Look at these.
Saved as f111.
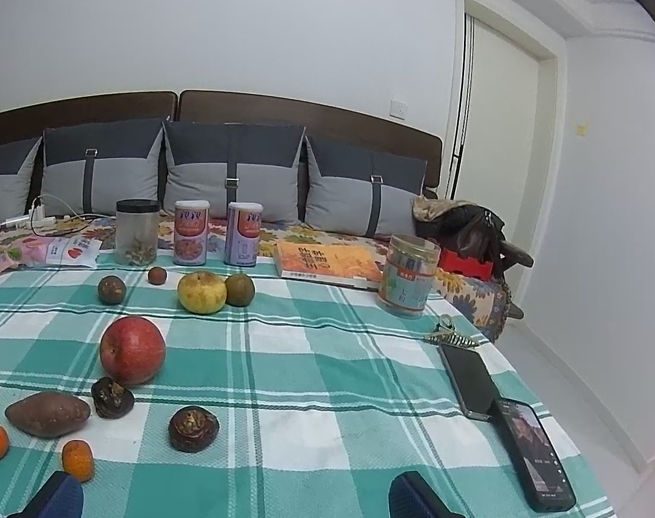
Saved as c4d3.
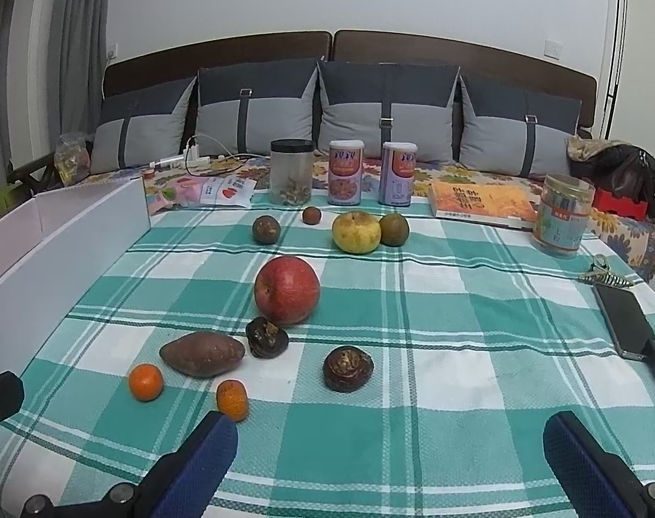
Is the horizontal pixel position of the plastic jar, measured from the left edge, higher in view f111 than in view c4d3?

no

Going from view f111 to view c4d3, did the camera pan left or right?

left

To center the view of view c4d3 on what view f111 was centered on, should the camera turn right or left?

right

